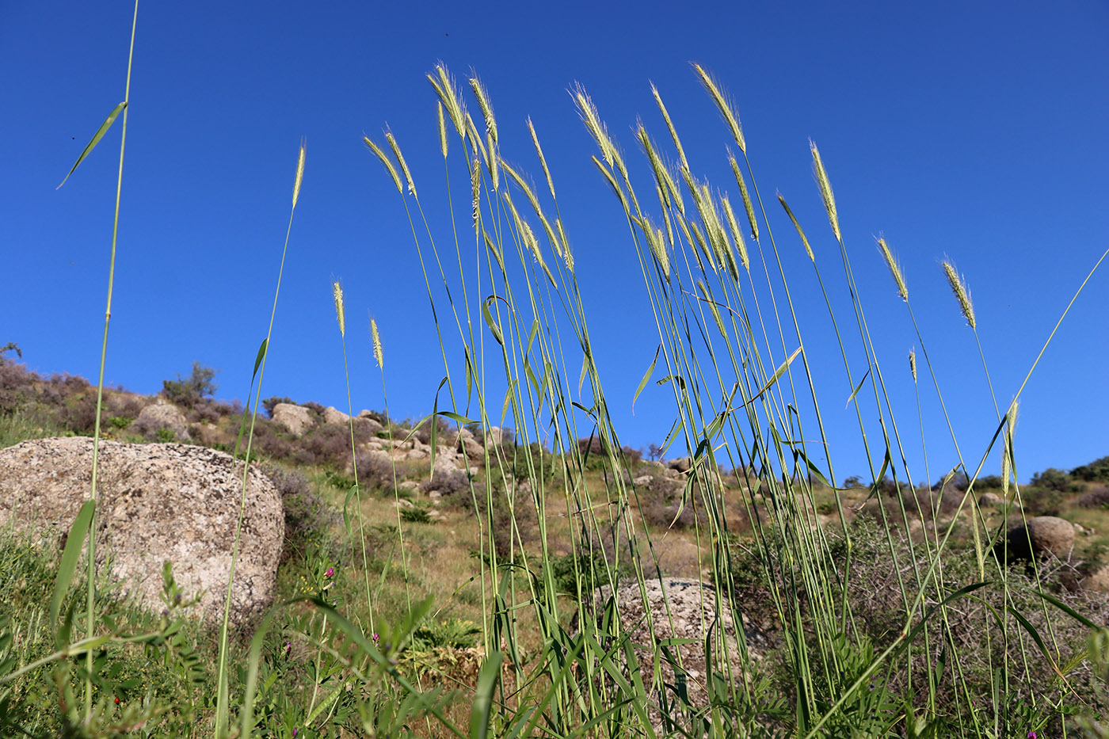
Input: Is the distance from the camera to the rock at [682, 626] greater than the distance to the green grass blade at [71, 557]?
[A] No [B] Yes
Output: [B] Yes
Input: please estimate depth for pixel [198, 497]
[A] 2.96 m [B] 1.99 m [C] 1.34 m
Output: [A] 2.96 m
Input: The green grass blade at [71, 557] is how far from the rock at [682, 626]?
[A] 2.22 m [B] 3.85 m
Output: [A] 2.22 m
